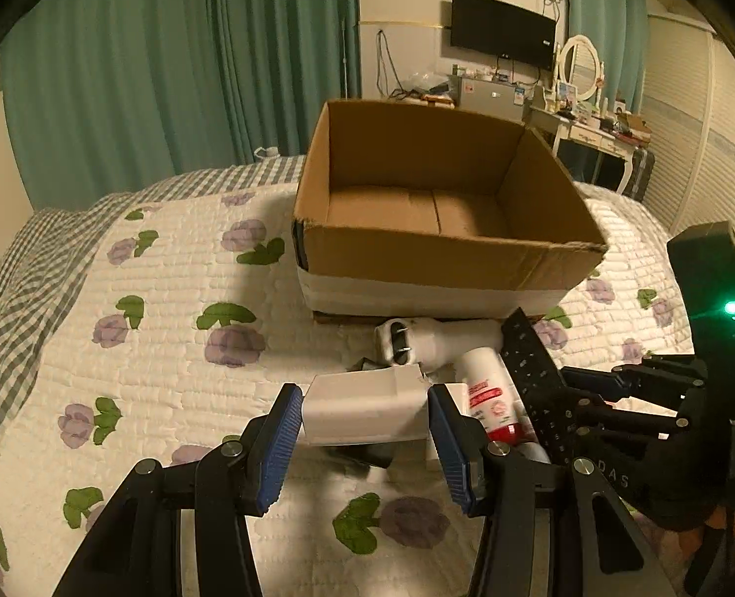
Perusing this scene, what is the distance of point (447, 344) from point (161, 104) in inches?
63.33

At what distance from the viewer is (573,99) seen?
1.363m

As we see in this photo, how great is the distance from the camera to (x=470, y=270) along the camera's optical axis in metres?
0.179

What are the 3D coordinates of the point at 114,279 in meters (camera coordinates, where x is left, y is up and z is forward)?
(0.279, 0.026, 0.249)

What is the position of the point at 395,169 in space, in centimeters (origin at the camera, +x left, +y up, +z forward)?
(-3.2, 14.6, 32.0)

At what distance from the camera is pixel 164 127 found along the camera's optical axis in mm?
1042

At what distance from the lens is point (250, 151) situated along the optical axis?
6.304 feet

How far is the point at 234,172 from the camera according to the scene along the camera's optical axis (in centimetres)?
41.8

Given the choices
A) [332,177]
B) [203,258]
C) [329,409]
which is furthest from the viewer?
[332,177]

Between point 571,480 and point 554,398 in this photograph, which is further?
point 554,398

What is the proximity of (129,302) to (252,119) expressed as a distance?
6.811 feet

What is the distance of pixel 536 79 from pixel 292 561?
2482 mm

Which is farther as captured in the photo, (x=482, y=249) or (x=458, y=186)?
(x=458, y=186)

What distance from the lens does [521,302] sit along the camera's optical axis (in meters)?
0.211

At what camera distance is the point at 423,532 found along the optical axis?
14.0cm

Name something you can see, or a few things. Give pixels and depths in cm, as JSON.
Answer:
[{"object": "flowered quilt", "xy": [144, 350], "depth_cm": 20.9}, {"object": "open cardboard box", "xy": [438, 252], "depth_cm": 16.6}, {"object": "white box", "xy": [362, 411], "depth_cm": 10.9}, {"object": "remote", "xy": [532, 361], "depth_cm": 19.3}]

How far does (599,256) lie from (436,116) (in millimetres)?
203

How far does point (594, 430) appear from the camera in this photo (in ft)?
0.344
